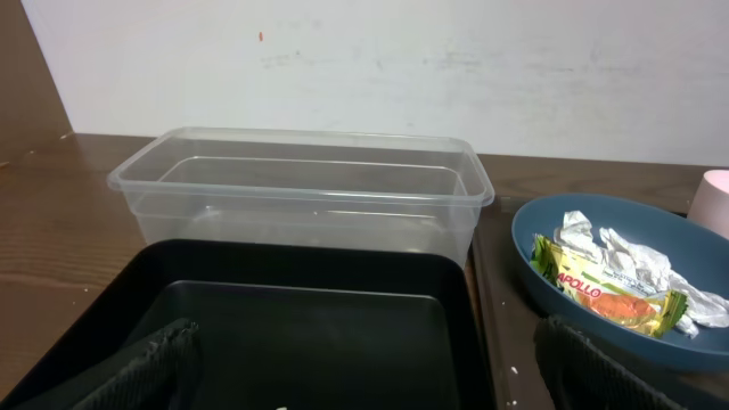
- In this image, is the pink cup at (710,206) less than 700mm from the tips of the fingers?
- yes
- how much do we shift the wrist sideways to center the fingers on the black tray at (337,328)
I need it in mm.
- left by 23mm
- How much farther forward along the gripper's axis is the black tray at (337,328) than the fingertips (mm)?
- 151mm
